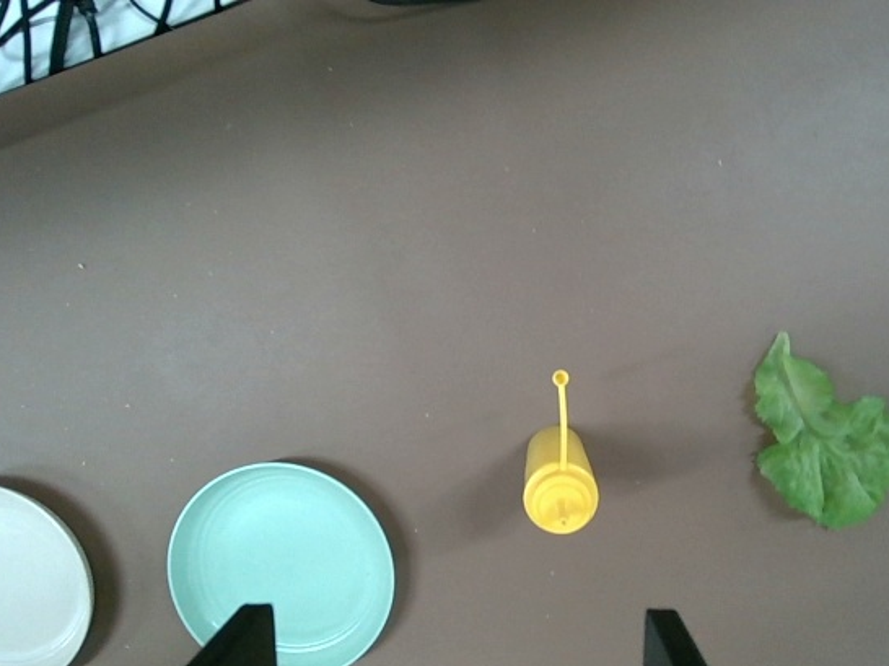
1. Is less or more of the mint-green plate at x=280, y=536 found on the photo's left half than on its right half?
Options: more | less
more
2. For the longest reach from an image edge to the mint-green plate at x=280, y=536, should the arm enter from the left or right edge?
Options: right | left
right
